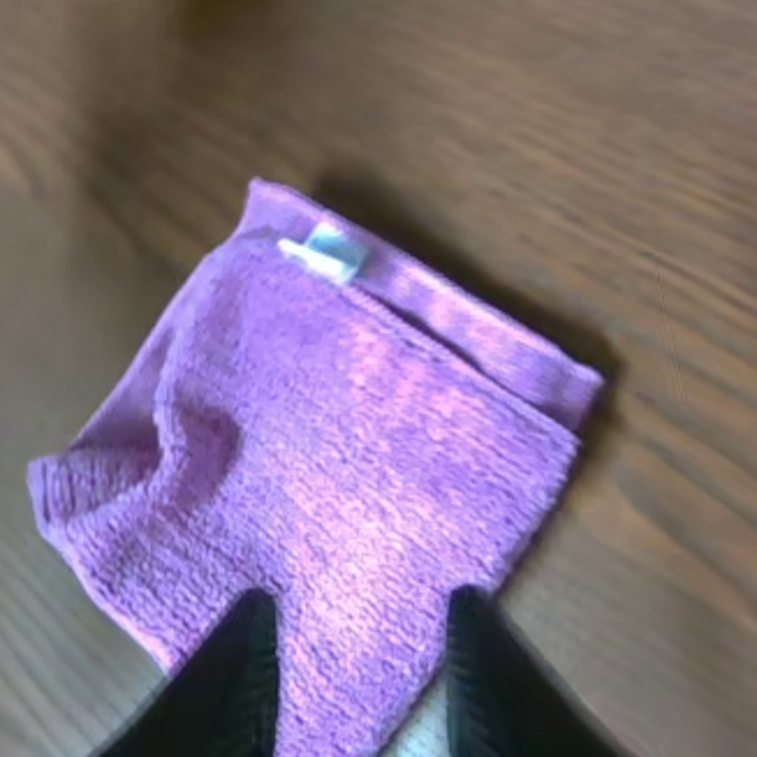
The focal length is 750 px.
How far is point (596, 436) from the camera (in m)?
0.247
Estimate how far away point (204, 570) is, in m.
0.248
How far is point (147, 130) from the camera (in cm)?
33.0
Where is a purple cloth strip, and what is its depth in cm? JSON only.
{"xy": [320, 454], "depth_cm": 25.0}
